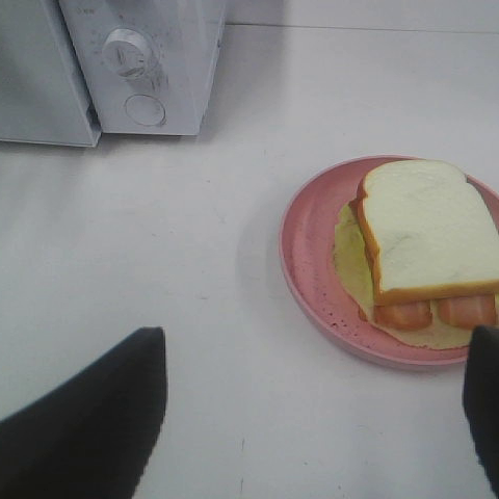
The forward offset of the knob located at x=127, y=52 from the gripper's fingertips along the gripper's axis is 352 mm.
Depth aside, aligning with the knob located at x=127, y=52 needs a move of 148 mm left and 56 mm up.
When the sandwich and the pink plate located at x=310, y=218 are compared by distance to the fingertips, the closer is the sandwich.
The lateral offset of the small round button located at x=143, y=109 from the gripper fingertips is 155 mm left.
The along-axis distance from the fingertips to the small round button located at x=143, y=109 works out to 399 mm.
Relative to my fingers, the microwave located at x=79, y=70 is on my left.
The depth of the microwave is 467 mm.
In the wrist camera image, the vertical offset of the microwave from the gripper's pointing line is 39 mm up.
